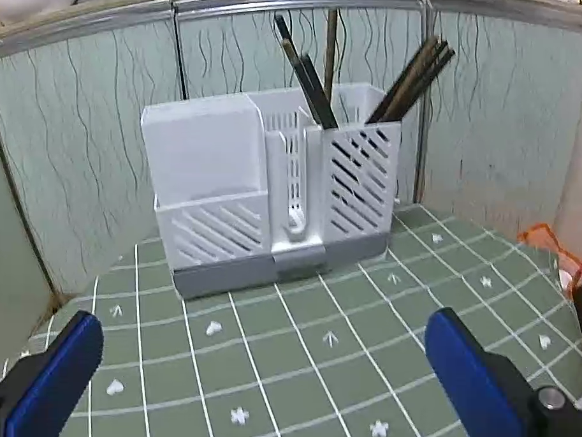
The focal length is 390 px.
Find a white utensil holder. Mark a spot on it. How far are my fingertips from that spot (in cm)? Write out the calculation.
Where the fingertips would meet: pixel (261, 310), depth ≈ 13.1 cm
White utensil holder: pixel (313, 203), depth ≈ 38.0 cm
Ahead = object depth - fingertip depth = 38.0 - 13.1 = 24.9 cm
Right of the fingertips ≈ 5.0 cm
Down from the fingertips ≈ -3.9 cm
Distance = √(ahead² + right² + down²) = √(24.9² + 5.0² + (-3.9)²) = 25.7 cm
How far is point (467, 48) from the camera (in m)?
0.616
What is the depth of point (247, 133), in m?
0.343
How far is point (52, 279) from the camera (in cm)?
92.6
